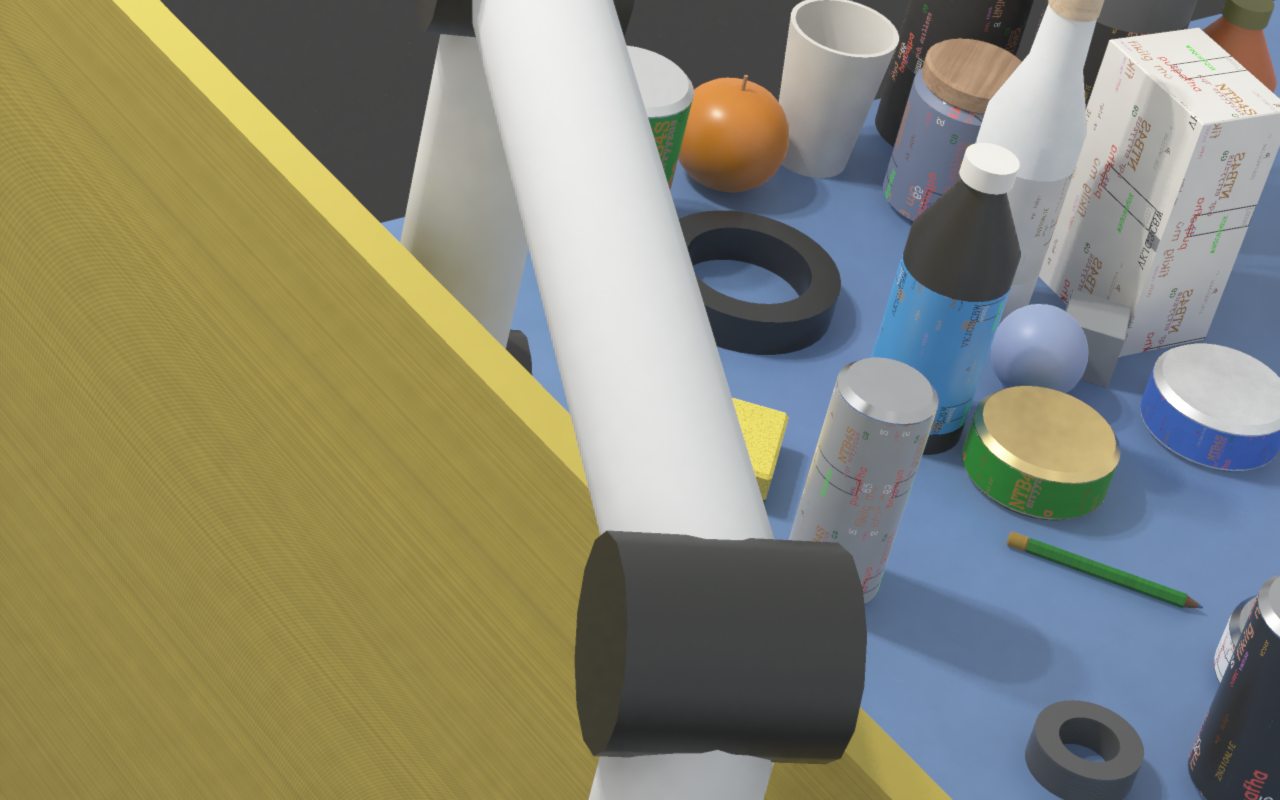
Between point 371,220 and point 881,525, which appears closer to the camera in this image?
point 371,220

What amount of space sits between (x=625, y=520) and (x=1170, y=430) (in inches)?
33.26

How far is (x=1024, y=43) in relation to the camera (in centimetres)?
354.1

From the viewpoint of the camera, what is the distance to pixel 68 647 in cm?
157.7

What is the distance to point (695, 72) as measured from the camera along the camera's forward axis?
131.65 inches

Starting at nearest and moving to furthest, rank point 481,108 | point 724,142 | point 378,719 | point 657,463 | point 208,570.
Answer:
point 657,463 → point 481,108 → point 378,719 → point 208,570 → point 724,142

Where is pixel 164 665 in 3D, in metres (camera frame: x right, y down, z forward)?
(-0.230, 0.129, 1.493)

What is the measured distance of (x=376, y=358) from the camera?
4.151ft

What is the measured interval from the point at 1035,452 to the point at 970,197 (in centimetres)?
15.2

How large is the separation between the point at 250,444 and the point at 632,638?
45.9 cm

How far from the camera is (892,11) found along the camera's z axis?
3.539 m

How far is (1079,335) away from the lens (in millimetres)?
1785

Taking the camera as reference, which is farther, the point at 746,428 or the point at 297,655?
the point at 746,428

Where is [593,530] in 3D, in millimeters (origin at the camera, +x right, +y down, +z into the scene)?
(-18, 50, 1169)

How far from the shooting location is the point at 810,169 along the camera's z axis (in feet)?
6.408

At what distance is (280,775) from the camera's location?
4.672 ft

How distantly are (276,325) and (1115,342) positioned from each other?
658 mm
